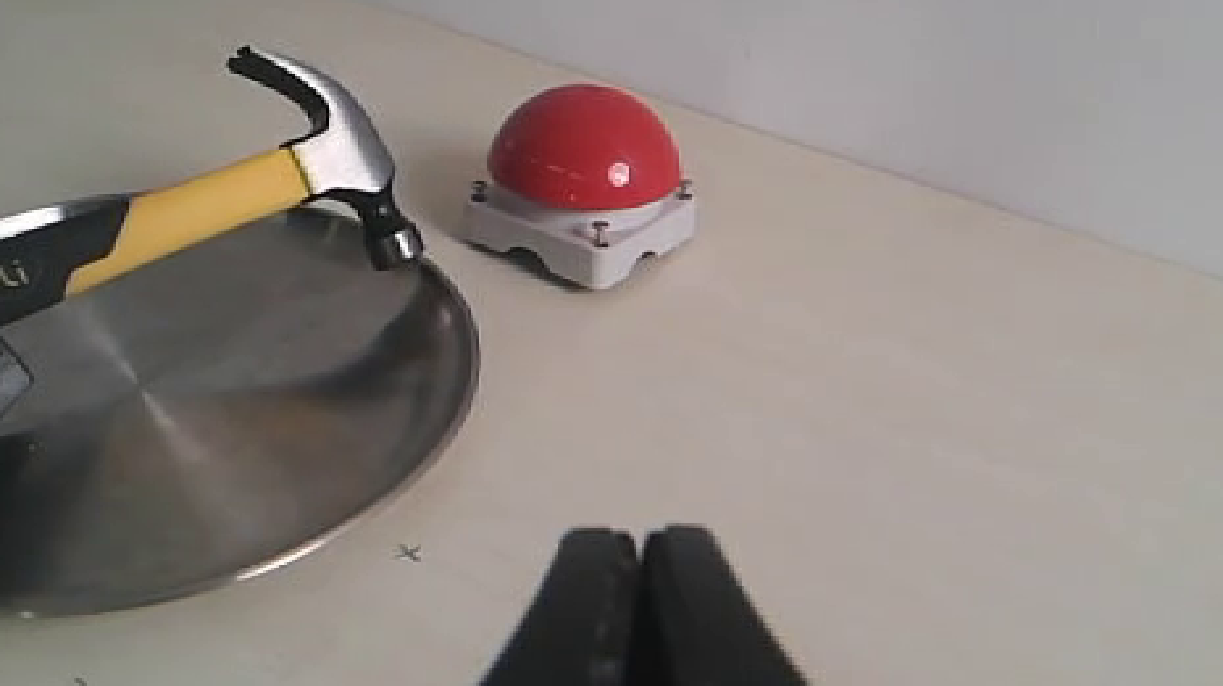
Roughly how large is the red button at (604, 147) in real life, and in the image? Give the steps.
Actual size ≈ 8.5 cm
Opposite edges: (493, 147), (674, 147)
Size in pixels = 674 − 493 = 181 px
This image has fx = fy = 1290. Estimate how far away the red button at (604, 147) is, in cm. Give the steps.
Distance from the camera = focal length × actual size / size in pixels = 1290 × 8.5 / 181 = 60.6 cm
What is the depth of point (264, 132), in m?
0.720
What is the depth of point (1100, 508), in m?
0.495
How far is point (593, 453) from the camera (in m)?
0.500
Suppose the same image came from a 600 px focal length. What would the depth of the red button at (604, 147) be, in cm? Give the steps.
Distance from the camera = focal length × actual size / size in pixels = 600 × 8.5 / 181 = 28.2 cm
